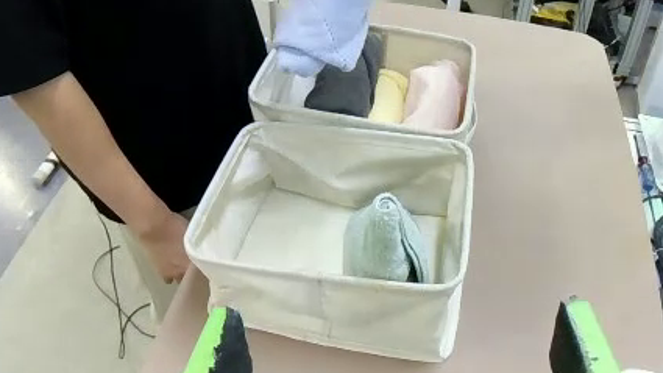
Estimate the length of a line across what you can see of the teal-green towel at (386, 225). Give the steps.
True size ≈ 8.5 cm
Edges: (386, 192), (386, 280)
Apparent size = 280 − 192 = 88 px
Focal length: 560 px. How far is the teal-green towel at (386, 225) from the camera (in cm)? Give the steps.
Distance from the camera = focal length × true size ÷ apparent size = 560 × 8.5 ÷ 88 = 54.1 cm
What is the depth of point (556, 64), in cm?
104.7
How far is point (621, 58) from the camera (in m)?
2.42
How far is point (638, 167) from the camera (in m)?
1.05
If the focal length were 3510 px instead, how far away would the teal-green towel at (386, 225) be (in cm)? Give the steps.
Distance from the camera = focal length × true size ÷ apparent size = 3510 × 8.5 ÷ 88 = 339.0 cm
